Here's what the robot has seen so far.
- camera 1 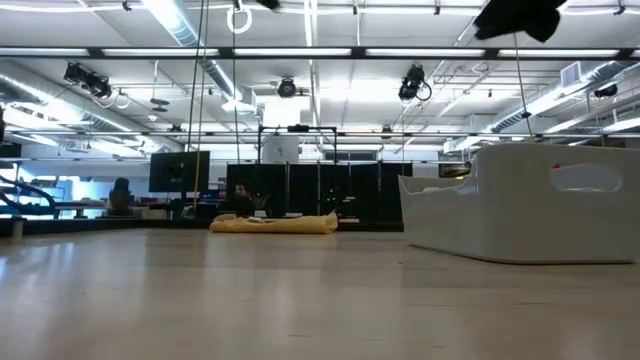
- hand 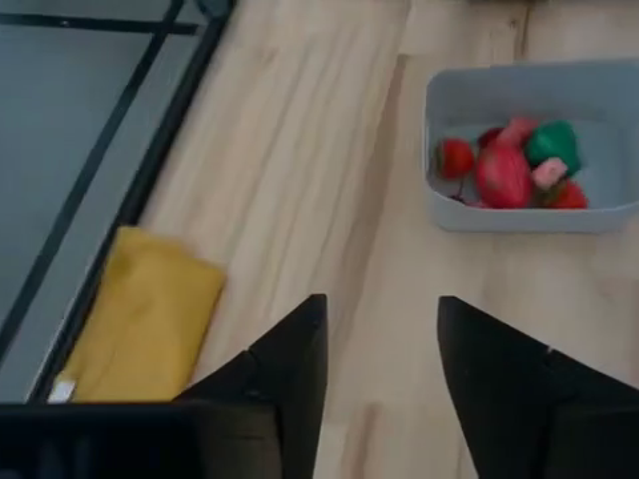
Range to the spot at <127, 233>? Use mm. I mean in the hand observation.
~465 mm
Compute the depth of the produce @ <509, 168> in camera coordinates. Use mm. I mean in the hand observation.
~391 mm
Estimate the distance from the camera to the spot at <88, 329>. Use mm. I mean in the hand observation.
~457 mm
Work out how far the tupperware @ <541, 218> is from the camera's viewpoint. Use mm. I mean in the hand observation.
~366 mm
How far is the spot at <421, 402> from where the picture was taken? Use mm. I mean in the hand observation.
~368 mm
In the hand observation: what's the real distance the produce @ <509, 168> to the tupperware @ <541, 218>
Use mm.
~57 mm
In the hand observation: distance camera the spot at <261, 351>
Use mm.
~73 mm
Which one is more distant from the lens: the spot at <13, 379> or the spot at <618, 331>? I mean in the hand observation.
the spot at <13, 379>
